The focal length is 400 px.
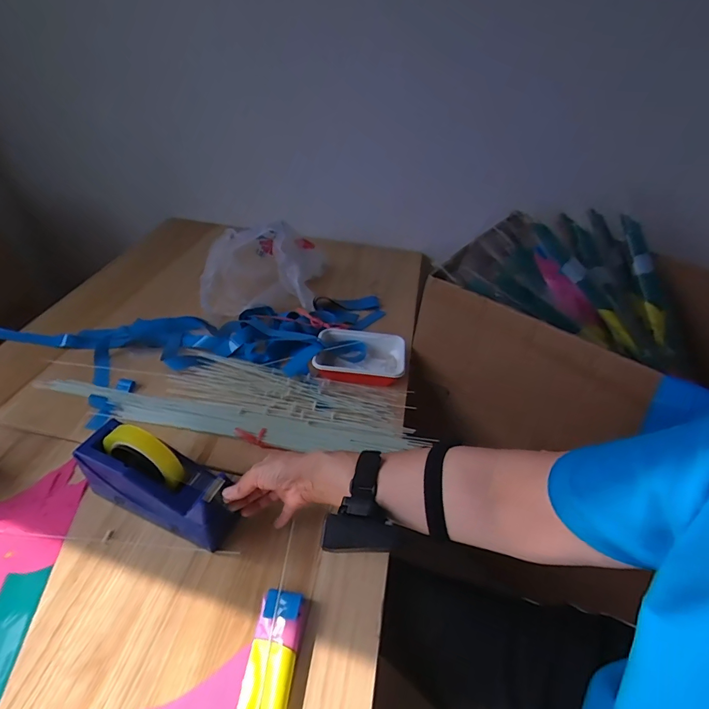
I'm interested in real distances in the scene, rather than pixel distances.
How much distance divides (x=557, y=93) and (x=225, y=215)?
39.71 inches

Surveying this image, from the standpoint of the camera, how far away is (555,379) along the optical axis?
2.170ft

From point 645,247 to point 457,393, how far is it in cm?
56.4

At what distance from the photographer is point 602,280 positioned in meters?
0.764

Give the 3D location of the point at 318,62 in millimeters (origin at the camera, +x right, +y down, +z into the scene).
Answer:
(-55, -441, 610)

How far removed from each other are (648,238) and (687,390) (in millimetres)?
532

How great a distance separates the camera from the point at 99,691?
16.20 inches

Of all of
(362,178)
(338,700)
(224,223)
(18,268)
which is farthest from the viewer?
(224,223)

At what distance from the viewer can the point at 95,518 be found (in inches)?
21.06

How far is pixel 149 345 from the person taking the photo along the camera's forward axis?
0.788 metres

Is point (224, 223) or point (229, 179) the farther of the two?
point (224, 223)

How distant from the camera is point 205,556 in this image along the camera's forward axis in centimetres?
51.4

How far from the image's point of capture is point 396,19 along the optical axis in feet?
1.298

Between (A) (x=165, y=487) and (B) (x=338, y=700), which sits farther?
(A) (x=165, y=487)

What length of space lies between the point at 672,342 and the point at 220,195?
113.3 cm

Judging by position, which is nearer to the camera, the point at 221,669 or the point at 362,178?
the point at 221,669

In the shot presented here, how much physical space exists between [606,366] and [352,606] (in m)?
0.478

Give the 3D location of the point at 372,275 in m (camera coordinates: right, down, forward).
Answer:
(0.045, -0.197, 1.011)

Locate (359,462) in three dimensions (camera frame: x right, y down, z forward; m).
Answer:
(0.006, 0.110, 0.411)

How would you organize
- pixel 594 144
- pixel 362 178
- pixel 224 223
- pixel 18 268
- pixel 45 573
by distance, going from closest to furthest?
pixel 45 573, pixel 594 144, pixel 362 178, pixel 18 268, pixel 224 223

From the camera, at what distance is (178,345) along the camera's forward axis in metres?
0.796

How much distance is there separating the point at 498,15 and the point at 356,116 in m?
0.433

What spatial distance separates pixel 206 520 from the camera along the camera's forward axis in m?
0.475
